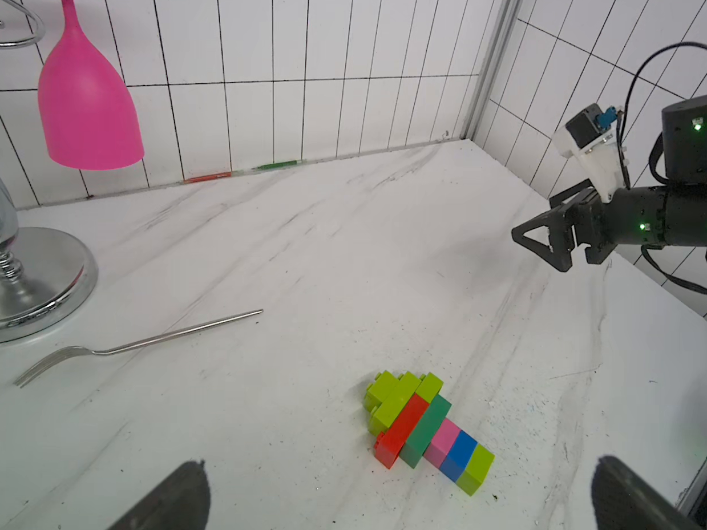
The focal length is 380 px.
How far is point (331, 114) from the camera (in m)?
0.732
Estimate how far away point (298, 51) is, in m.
0.624
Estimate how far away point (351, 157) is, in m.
0.766
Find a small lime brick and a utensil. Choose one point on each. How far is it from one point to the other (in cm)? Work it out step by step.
Small lime brick: at (472, 478), depth ~ 36.0 cm
Utensil: at (65, 352), depth ~ 37.3 cm
Gap across the image ~ 40.8 cm
Depth gap = 37.3 - 36.0 = 1.3 cm
Distance = sqrt(gap across the image**2 + depth gap**2) = sqrt(40.8**2 + 1.3**2) = 40.8 cm
